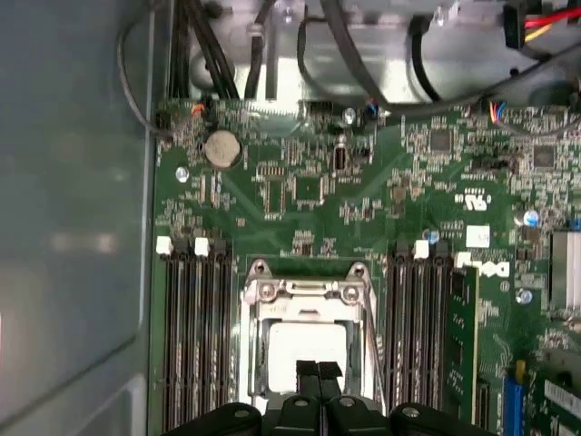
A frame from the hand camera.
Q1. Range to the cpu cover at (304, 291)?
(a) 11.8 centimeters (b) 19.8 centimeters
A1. (b) 19.8 centimeters

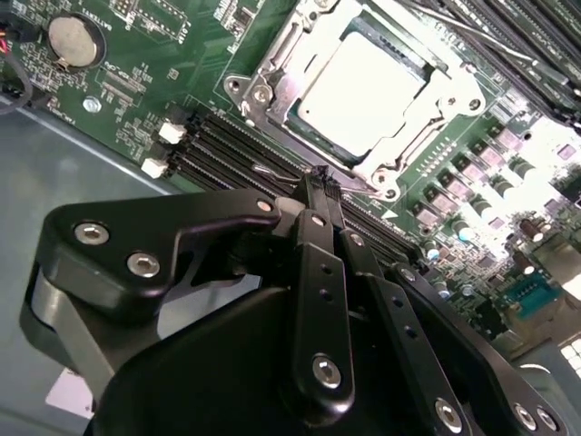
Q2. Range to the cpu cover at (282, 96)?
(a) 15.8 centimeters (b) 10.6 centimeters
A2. (a) 15.8 centimeters

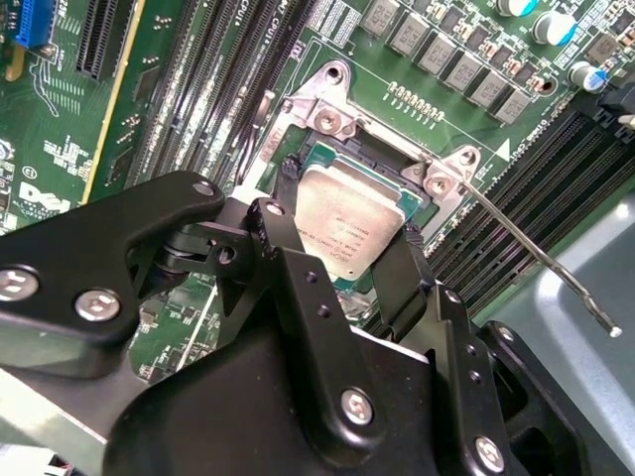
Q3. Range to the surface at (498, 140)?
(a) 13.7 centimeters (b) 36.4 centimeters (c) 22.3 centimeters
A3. (a) 13.7 centimeters

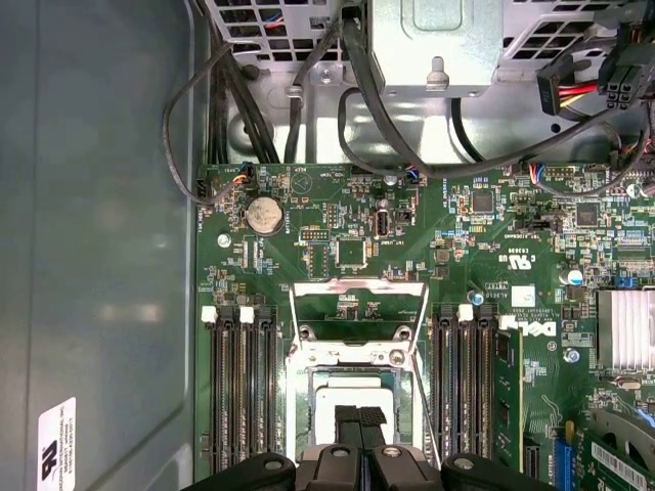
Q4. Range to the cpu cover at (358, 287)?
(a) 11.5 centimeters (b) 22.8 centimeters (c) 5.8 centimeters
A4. (b) 22.8 centimeters

